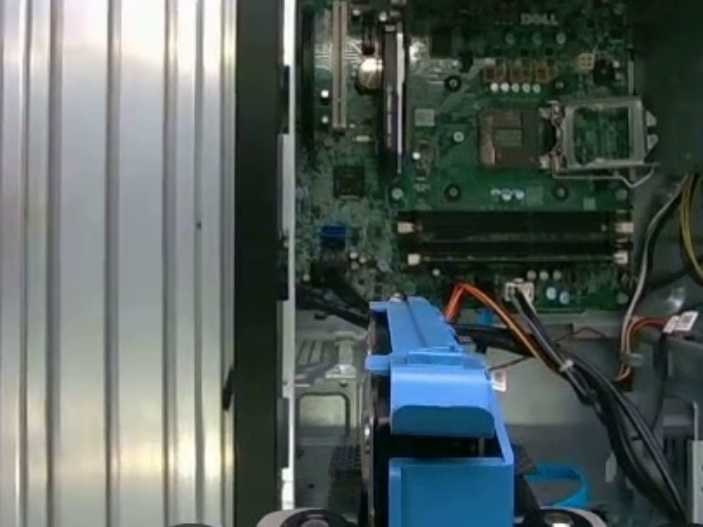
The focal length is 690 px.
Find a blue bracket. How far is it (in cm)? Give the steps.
Pixel: (450, 507)
Endpoints: (389, 465), (510, 454)
Size in pixels = √((510 − 389)² + (465 − 454)²) = 121 px
Real size ≈ 2.1 cm
Depth = focal length × real size ÷ size in pixels = 690 × 2.1 ÷ 121 = 12.0 cm
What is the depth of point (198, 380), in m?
0.480
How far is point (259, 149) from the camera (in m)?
0.310
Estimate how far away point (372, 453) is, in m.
0.127
